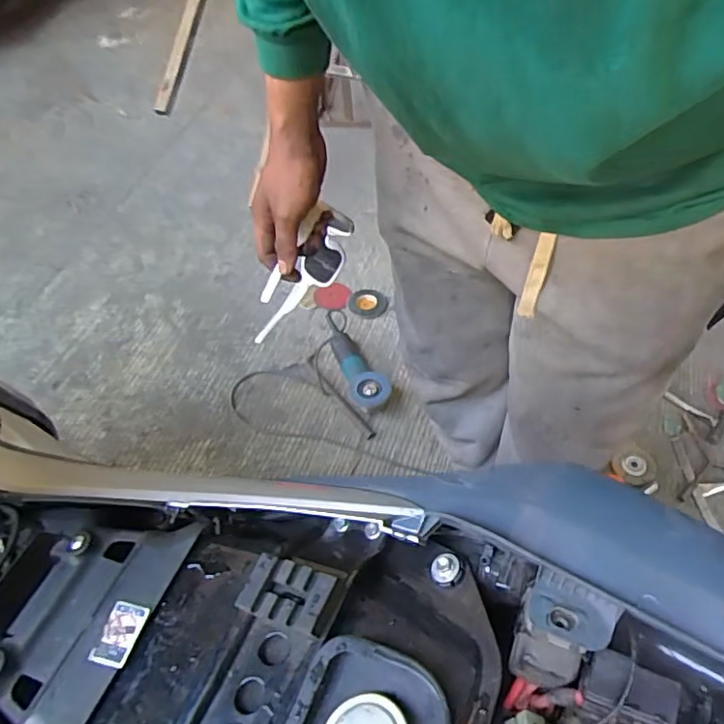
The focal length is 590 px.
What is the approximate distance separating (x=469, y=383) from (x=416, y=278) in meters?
0.200

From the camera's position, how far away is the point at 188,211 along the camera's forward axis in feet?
6.212

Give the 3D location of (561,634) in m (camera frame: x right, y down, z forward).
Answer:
(0.107, 0.145, 0.287)

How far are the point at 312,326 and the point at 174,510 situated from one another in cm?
110.0

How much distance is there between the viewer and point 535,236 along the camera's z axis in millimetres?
511

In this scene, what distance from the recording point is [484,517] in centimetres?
38.1

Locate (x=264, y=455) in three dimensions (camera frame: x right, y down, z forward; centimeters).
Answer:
(-20.7, 21.8, 134.7)

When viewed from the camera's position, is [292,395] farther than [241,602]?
Yes

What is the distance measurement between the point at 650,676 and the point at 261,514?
0.345 m

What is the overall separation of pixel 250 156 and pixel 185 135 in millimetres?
209

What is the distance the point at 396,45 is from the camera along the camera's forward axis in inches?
12.67

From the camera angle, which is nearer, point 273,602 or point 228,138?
point 273,602

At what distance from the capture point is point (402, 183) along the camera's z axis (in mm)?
607

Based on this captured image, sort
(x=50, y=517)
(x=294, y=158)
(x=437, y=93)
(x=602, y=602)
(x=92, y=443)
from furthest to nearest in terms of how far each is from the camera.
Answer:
(x=92, y=443) > (x=294, y=158) > (x=50, y=517) > (x=437, y=93) > (x=602, y=602)

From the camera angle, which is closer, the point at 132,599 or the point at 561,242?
the point at 132,599

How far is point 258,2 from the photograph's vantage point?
1.698ft

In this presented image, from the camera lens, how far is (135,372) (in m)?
1.517

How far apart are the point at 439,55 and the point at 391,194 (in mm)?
327

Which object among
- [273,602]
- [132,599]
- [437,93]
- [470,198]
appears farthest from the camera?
[470,198]

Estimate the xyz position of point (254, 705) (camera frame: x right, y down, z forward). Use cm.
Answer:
(-6.5, 21.6, 36.2)

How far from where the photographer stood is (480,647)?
35.4cm

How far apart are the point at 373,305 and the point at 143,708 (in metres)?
1.260

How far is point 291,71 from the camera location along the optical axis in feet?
1.795
